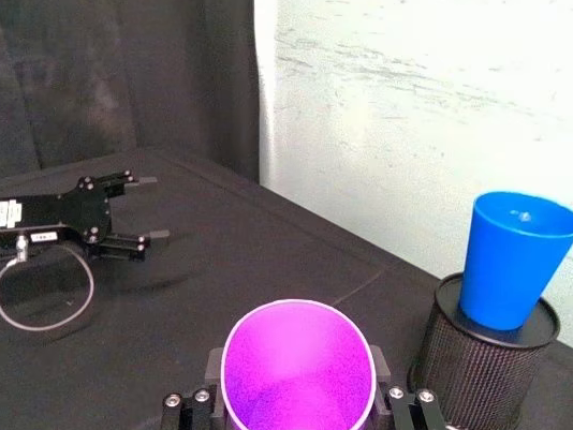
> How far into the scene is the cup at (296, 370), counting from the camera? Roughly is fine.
~7 inches.
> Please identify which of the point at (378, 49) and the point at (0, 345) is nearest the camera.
The point at (0, 345).
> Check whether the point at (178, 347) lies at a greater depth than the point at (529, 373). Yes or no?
Yes.
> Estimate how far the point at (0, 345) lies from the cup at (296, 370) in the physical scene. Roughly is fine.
~14 inches.
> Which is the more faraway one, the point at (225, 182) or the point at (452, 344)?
The point at (225, 182).
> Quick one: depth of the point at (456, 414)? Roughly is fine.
~13 inches.
